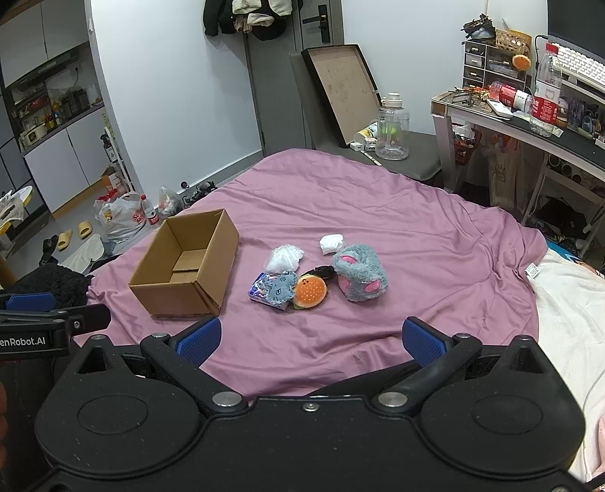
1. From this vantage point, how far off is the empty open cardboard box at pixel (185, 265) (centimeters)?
55.3 centimeters
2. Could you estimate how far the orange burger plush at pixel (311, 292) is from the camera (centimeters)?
42.5 centimeters
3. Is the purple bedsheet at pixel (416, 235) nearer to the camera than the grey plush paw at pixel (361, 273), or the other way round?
the grey plush paw
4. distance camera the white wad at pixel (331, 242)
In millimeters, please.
509 millimeters
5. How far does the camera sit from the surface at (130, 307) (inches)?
18.8 inches
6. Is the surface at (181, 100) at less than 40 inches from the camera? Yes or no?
no
